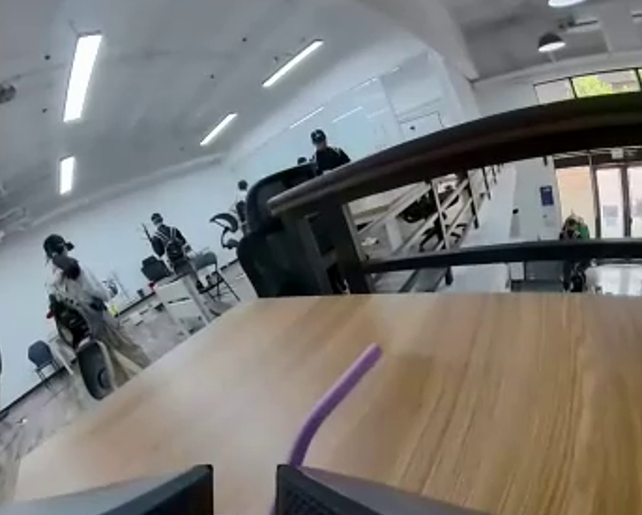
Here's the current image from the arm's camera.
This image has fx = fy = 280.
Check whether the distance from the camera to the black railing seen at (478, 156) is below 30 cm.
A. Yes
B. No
B
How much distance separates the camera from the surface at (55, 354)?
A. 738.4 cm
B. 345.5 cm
B
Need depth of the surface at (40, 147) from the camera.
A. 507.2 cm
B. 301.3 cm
B
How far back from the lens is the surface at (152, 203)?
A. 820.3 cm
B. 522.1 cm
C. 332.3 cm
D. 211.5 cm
B
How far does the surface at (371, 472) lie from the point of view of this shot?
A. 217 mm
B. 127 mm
A
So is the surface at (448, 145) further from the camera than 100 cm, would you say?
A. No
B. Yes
A
